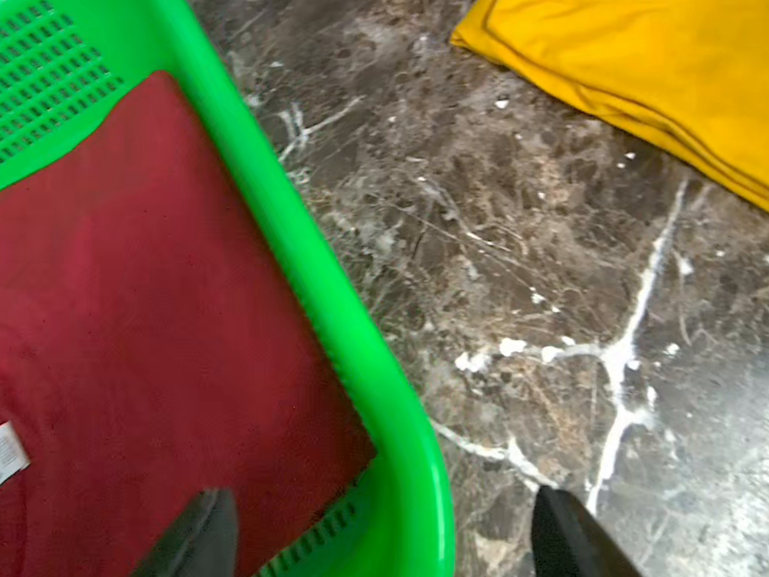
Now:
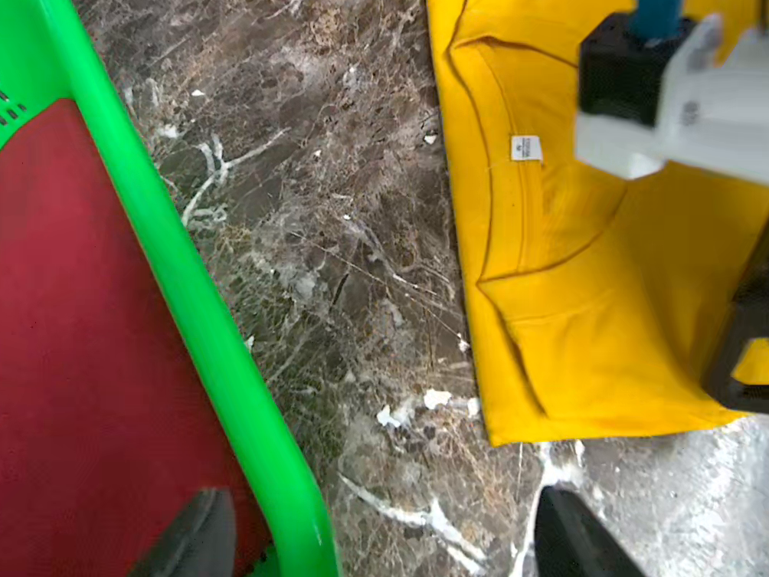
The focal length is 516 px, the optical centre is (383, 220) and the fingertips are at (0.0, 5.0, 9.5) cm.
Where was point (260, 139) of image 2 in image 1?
[337, 106]
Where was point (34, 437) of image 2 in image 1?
[151, 373]
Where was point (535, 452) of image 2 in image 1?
[607, 397]
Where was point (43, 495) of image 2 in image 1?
[160, 423]
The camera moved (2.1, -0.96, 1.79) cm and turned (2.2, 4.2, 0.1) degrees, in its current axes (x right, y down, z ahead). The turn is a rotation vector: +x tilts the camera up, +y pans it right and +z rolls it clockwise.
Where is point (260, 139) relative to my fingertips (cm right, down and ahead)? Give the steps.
Same point in image 1: (337, 106)
Lens distortion: small
Corrected for the turn = (337, 106) rotated by (-2.2, -4.2, -0.1) degrees = (299, 126)
Parallax in x = 299 - 260 = 39 px
Pixels from centre = 299 - 383 = -84 px
Depth = (focal length × move right - pixels from centre × move ahead) / parallax = (516 × 2.1 - (-84) × 1.79) / 39 = (1083.6 - (-150.36)) / 39 = 1233.96 / 39 = 31.6 cm
Right of the camera ≈ -7.5 cm
Down from the camera ≈ -4.7 cm
Offset = (right, down, depth) - fingertips = (-7.5, -4.7, 31.6) - (0.0, 5.0, 9.5) = (-7.5, -9.7, 22.1) cm
Between the fingers? no
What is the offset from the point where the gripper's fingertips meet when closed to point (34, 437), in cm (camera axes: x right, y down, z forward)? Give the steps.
Same point in image 1: (151, 373)
Lens distortion: small
Corrected for the turn = (151, 373) rotated by (-2.2, -4.2, -0.1) degrees = (101, 401)
Parallax in x = 101 - 34 = 67 px
Pixels from centre = 101 - 383 = -282 px
Depth = (focal length × move right - pixels from centre × move ahead) / parallax = (516 × 2.1 - (-282) × 1.79) / 67 = (1083.6 - (-504.78)) / 67 = 1588.38 / 67 = 23.7 cm
Right of the camera ≈ -16.1 cm
Down from the camera ≈ 9.3 cm
Offset = (right, down, depth) - fingertips = (-16.1, 9.3, 23.7) - (0.0, 5.0, 9.5) = (-16.1, 4.3, 14.2) cm
Between the fingers? no
